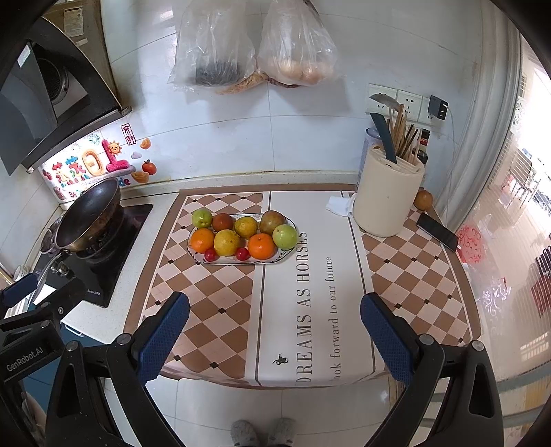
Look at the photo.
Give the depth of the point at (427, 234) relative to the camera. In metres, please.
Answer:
The point at (427, 234) sits about 0.513 m away.
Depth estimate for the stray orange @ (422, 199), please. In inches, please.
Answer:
Close to 21.7 in.
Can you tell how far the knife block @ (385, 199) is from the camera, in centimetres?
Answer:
It's 44.0 cm away.
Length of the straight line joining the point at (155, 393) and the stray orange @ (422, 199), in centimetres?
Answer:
I'd say 161.7 cm.
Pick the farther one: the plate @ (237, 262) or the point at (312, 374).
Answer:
The plate @ (237, 262) is deeper.
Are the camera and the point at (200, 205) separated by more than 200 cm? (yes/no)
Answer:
no
